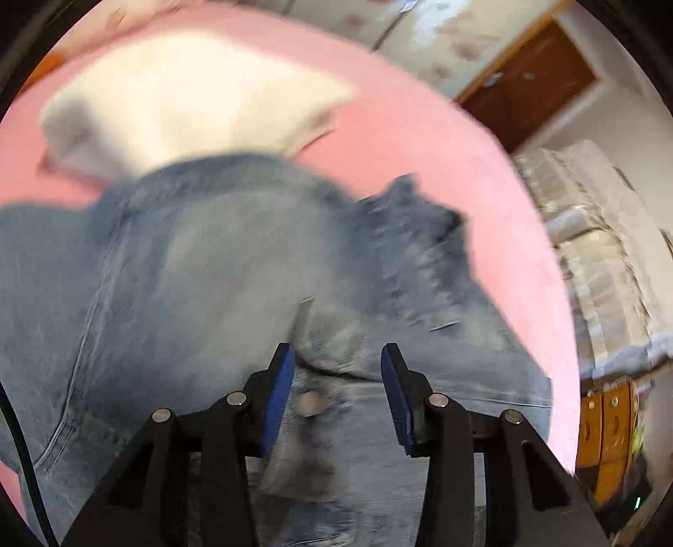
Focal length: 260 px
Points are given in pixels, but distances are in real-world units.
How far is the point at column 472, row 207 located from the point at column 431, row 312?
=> 27.7 centimetres
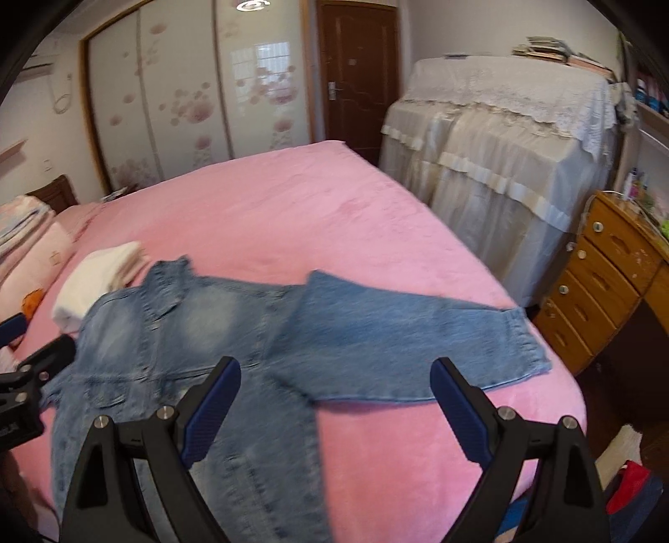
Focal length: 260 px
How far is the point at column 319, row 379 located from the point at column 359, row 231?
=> 38.5 centimetres
